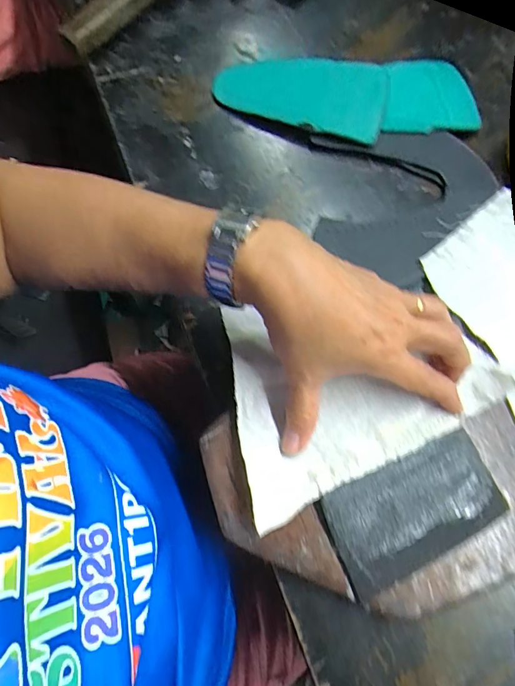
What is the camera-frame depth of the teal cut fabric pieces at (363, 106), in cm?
37.5
